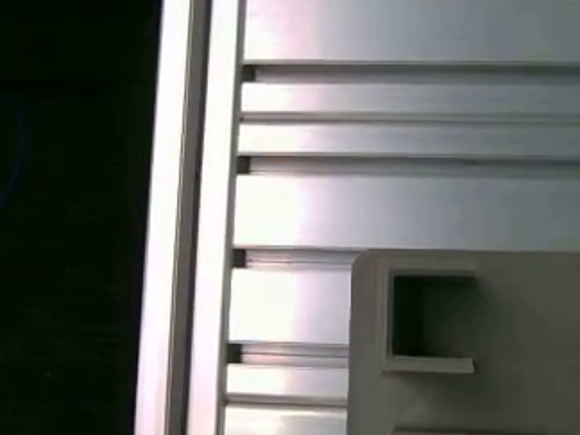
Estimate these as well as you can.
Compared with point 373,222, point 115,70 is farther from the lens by 94 centimeters.
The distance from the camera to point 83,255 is 118 centimeters.
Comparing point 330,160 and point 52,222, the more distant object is point 52,222.
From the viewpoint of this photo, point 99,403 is 114 centimeters away.
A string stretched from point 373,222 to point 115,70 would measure 102 centimeters.
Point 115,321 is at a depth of 116 centimeters.
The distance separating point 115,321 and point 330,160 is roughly 92 centimeters.
